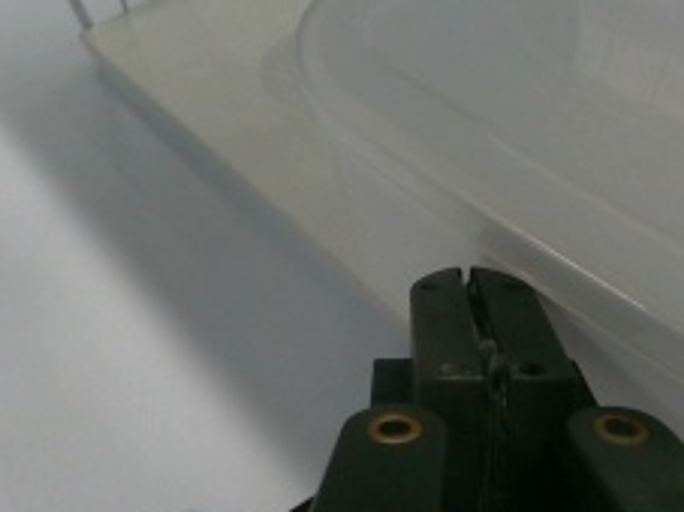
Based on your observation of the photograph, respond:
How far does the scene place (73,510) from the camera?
15.9 centimetres

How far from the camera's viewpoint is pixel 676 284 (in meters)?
0.08

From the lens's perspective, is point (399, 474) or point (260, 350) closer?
point (399, 474)

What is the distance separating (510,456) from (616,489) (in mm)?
17

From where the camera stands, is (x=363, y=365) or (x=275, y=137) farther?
(x=275, y=137)

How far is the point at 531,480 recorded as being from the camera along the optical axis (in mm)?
74

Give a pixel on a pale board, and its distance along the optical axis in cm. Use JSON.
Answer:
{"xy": [212, 91], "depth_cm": 22.5}

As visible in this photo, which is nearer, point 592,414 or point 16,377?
point 592,414

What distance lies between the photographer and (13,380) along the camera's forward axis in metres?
0.18

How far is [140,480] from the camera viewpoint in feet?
0.53

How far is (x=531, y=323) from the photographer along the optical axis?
8.5cm

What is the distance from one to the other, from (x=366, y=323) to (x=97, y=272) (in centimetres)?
8.4

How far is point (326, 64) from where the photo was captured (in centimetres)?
13.1

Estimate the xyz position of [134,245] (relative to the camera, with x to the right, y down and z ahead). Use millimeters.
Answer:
(-63, -3, 209)

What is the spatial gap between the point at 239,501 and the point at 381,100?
0.319ft

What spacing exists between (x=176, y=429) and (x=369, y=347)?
5.3cm

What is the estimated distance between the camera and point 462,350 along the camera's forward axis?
0.08 m

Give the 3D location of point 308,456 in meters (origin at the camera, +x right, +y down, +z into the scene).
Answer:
(-0.008, 0.049, 0.158)
